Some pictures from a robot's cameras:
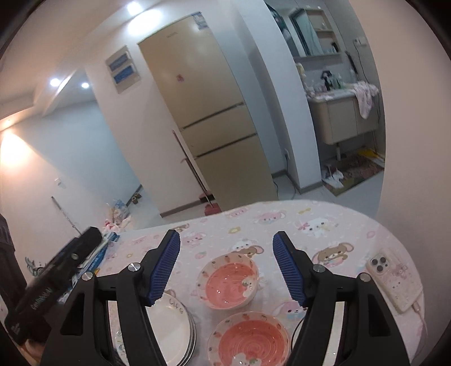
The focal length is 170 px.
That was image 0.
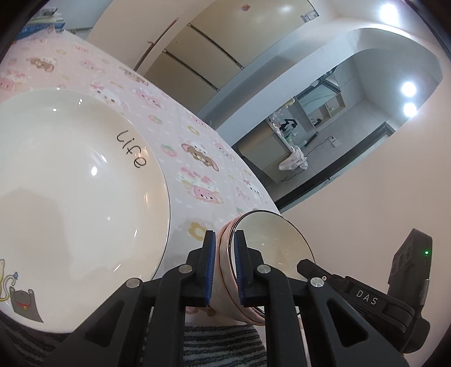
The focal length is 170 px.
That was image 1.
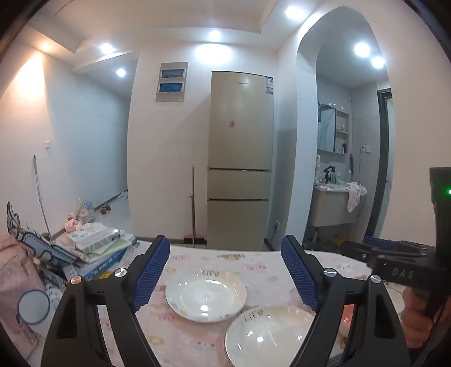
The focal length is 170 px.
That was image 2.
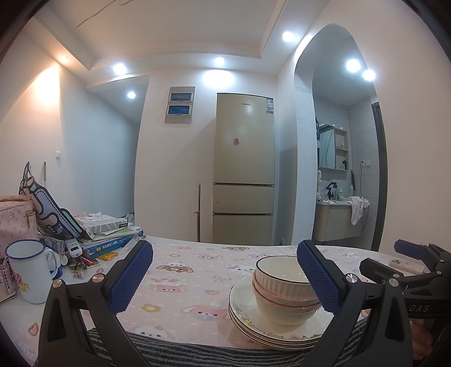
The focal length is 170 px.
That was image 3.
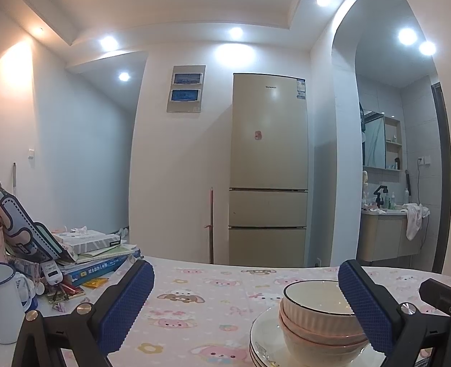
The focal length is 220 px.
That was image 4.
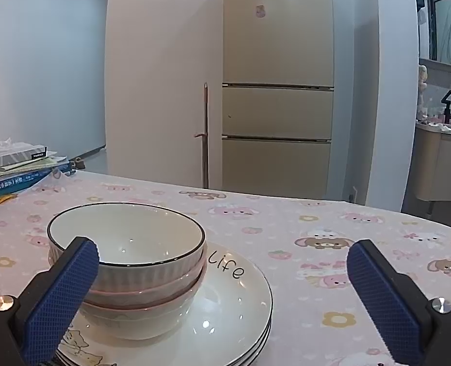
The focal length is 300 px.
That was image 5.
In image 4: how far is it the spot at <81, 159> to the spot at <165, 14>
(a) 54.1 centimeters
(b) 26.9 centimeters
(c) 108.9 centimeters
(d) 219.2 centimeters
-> d
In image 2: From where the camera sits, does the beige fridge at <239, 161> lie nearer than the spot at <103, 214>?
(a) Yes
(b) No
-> a
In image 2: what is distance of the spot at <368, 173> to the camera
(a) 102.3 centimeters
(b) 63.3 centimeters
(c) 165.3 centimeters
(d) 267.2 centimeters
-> c
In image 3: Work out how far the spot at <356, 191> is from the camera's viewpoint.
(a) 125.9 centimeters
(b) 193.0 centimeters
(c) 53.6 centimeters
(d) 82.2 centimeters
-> b
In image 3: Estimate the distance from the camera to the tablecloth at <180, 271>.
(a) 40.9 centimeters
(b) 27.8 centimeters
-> a
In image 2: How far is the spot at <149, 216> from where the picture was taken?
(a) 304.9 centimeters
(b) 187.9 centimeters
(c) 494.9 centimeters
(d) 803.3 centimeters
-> b
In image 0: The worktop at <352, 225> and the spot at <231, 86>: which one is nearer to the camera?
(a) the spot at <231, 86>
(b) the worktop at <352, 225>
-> b
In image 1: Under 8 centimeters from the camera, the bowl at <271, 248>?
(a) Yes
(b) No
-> b
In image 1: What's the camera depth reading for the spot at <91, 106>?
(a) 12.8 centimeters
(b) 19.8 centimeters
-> a
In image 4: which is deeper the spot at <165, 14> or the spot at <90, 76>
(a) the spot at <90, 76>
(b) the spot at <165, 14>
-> a
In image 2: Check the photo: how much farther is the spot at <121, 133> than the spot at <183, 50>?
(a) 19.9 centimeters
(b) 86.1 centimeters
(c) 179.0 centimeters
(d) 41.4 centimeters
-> c
